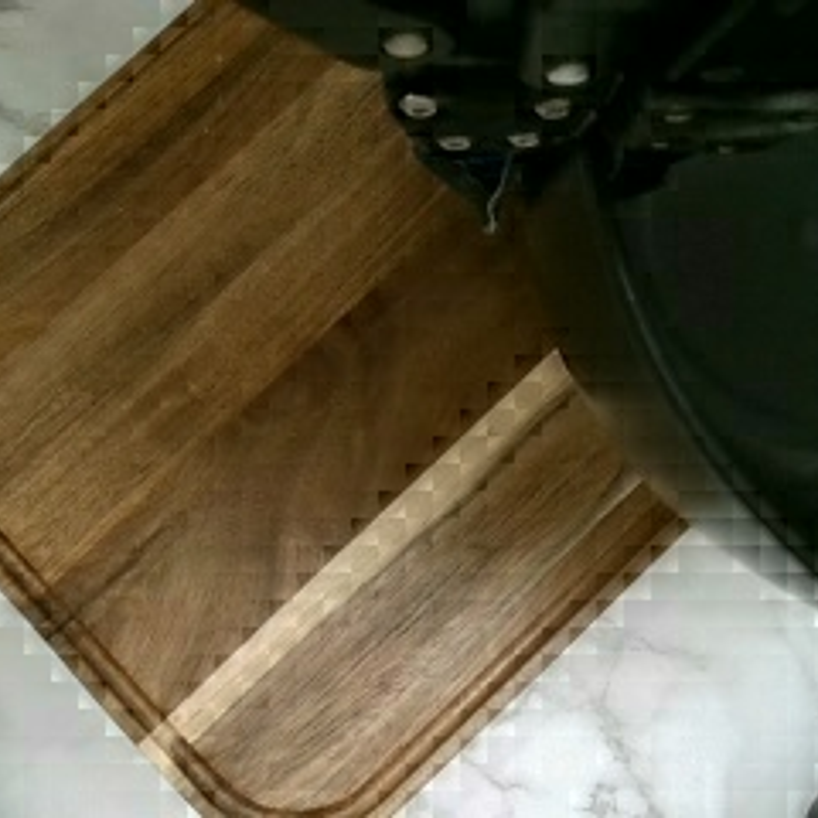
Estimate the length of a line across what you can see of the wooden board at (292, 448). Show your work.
True size ≈ 31.8 cm
Edges: (29, 156), (513, 693)
Size in the image = √((513 − 29)² + (693 − 156)²) = 723 px
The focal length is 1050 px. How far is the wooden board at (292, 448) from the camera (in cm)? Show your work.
Distance from the camera = focal length × true size ÷ size in the image = 1050 × 31.8 ÷ 723 = 46.2 cm
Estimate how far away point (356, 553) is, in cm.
43.9
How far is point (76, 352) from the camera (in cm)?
46.0
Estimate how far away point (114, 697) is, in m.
0.436
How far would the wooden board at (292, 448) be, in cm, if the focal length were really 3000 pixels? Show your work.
Distance from the camera = focal length × true size ÷ size in the image = 3000 × 31.8 ÷ 723 = 132.0 cm
